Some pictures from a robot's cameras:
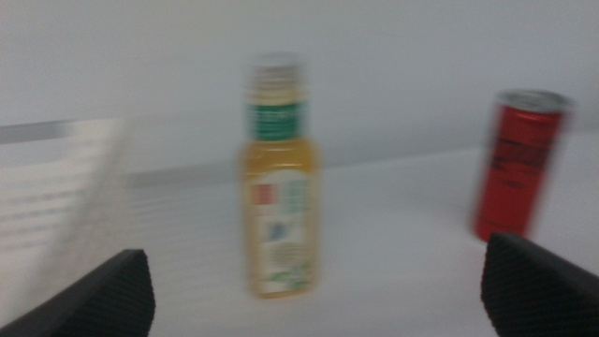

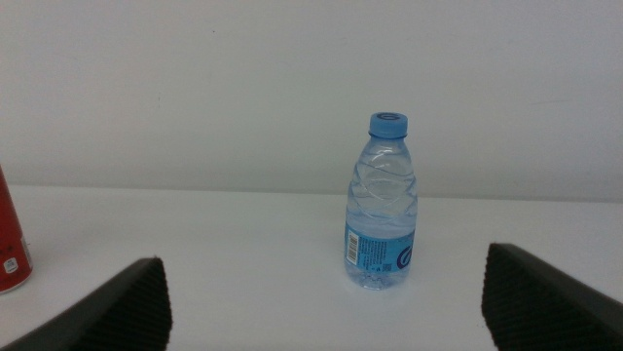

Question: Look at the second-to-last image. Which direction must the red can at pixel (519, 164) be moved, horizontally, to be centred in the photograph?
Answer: left

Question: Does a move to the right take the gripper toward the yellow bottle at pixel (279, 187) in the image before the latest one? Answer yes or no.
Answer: No.

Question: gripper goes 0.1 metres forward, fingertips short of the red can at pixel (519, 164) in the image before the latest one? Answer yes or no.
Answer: Yes.

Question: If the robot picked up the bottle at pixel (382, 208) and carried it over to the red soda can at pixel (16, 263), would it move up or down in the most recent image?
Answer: down

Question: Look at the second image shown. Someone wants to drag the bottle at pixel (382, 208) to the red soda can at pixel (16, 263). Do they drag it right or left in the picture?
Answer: left

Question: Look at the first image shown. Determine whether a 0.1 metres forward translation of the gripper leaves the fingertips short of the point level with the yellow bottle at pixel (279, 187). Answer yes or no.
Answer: Yes.

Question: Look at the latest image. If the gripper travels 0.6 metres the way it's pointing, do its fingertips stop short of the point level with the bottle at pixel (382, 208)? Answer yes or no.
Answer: No.

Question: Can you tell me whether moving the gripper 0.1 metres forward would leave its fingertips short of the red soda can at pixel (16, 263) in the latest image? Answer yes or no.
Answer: Yes.

